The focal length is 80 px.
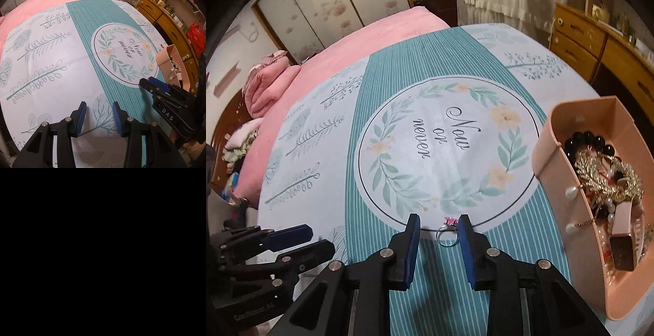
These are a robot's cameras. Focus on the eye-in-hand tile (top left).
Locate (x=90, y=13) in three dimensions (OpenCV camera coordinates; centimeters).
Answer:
(-3.8, -23.1, 19.4)

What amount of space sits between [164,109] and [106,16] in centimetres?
29.3

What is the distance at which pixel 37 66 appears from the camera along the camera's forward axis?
0.425ft

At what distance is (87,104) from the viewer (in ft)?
0.457

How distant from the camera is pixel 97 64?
15.9cm

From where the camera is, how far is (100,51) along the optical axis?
0.548 ft

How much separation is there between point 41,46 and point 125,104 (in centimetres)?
23.0

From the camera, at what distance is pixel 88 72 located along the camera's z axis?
0.152 meters

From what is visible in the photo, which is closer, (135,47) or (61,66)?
(61,66)

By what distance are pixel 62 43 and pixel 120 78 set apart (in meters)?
0.149

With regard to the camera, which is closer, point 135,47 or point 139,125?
point 139,125

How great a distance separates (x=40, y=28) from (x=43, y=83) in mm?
177

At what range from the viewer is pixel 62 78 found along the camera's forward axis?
0.138 metres

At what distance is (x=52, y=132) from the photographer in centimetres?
6.1

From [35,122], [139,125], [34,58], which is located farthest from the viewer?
[34,58]

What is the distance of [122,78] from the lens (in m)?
0.165

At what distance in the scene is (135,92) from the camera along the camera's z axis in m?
0.165

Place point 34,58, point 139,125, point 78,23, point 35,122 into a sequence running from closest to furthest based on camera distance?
point 139,125, point 35,122, point 34,58, point 78,23

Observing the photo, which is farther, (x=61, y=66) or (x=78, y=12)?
(x=78, y=12)

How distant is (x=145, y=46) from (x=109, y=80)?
164 mm

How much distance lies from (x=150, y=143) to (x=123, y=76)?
0.443 feet

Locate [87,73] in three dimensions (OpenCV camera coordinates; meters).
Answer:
(-0.029, -0.020, 0.151)

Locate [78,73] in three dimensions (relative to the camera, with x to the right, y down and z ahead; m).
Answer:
(-0.045, -0.020, 0.147)
